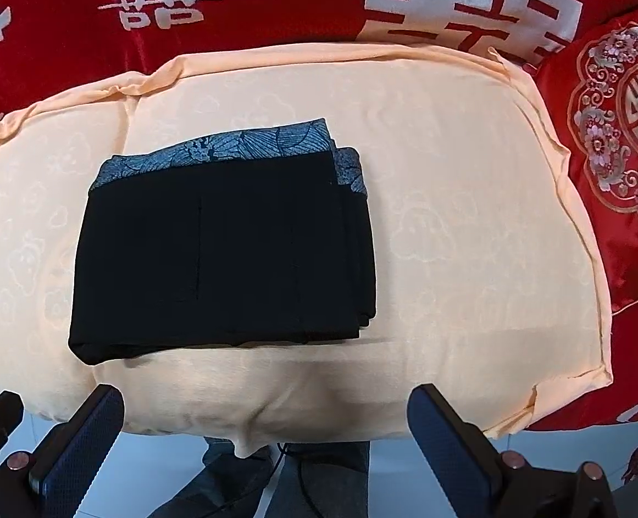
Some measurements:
At what distance from the camera does the point at (114, 332) appear? -> 229 mm
At what distance from the camera does the point at (410, 111) appear? -> 341 mm
At what distance from the camera does the point at (350, 351) appear? -> 287 mm
At what distance from the camera does the point at (476, 485) appear? -> 62 mm
At what distance from the camera does the point at (293, 18) appear? -> 325 mm
At what distance from the camera does the point at (211, 220) appear? -> 245 mm
Find the depth of the point at (75, 58). -> 310 mm
How far would I have to move to get from the point at (410, 111) to the point at (293, 18) in a straight line? -> 174 mm
